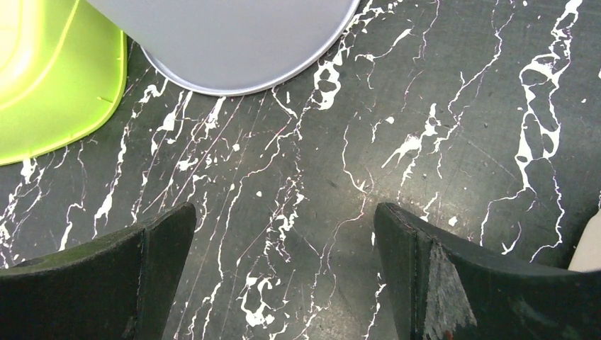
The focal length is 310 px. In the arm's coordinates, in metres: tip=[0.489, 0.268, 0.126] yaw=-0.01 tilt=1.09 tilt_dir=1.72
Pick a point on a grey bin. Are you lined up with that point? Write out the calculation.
Grey bin: at (228, 47)
Going straight down, the gripper lands at: (327, 217)
Gap right in the image ≈ -0.060 m
Gap up in the image ≈ 0.126 m
Image right, in the arm's axes = (cos(yaw), sin(yaw)) = (cos(-0.01), sin(-0.01)) = (1.000, -0.010)
Image up, in the arm's axes = (-sin(yaw), cos(yaw)) = (0.010, 1.000)
Move = gap right · image right + gap up · image up = -0.060 · (1.000, -0.010) + 0.126 · (0.010, 1.000) = (-0.059, 0.127) m
Goal = tip + move = (0.489, 0.268) + (-0.059, 0.127) = (0.430, 0.395) m
Distance to move = √((-0.059)² + 0.127²) = 0.140 m
Lined up (within 0.02 m)? 0.140 ≥ 0.02, so no
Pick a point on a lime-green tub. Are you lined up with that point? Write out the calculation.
Lime-green tub: at (63, 67)
Going straight down, the gripper lands at: (327, 217)
Gap right in the image ≈ -0.230 m
Gap up in the image ≈ 0.139 m
Image right, in the arm's axes = (cos(yaw), sin(yaw)) = (cos(-0.01), sin(-0.01)) = (1.000, -0.010)
Image up, in the arm's axes = (-sin(yaw), cos(yaw)) = (0.010, 1.000)
Move = gap right · image right + gap up · image up = -0.230 · (1.000, -0.010) + 0.139 · (0.010, 1.000) = (-0.229, 0.141) m
Goal = tip + move = (0.489, 0.268) + (-0.229, 0.141) = (0.260, 0.409) m
Distance to move = √((-0.229)² + 0.141²) = 0.269 m
Lined up (within 0.02 m)? 0.269 ≥ 0.02, so no
